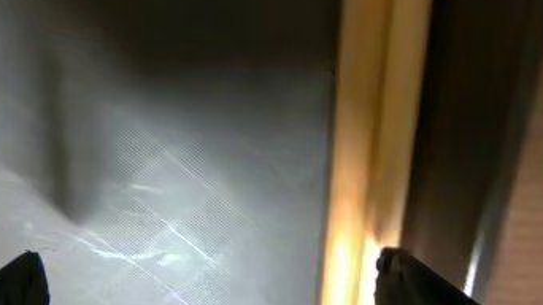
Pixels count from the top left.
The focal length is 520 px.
what depth is point (267, 113) at
Options: 19.7 centimeters | 10.5 centimeters
Answer:
10.5 centimeters
Now find how far point (305, 38) is from point (267, 113). Report lengths in centimeters.
Answer:
1.7 centimeters
Can you tell if point (505, 207) is closer to the camera than point (305, 38)?
Options: No | Yes
Answer:
No
For this image, determine the depth of point (510, 99).
Options: 3.6 centimeters | 6.3 centimeters | 11.0 centimeters | 19.4 centimeters
Answer:
11.0 centimeters
Estimate depth: point (462, 248).
Options: 6.8 centimeters | 22.5 centimeters | 3.8 centimeters | 12.4 centimeters
Answer:
12.4 centimeters
Let me know the depth of point (24, 227).
Options: 25.7 centimeters | 10.8 centimeters | 7.0 centimeters | 16.7 centimeters
Answer:
10.8 centimeters
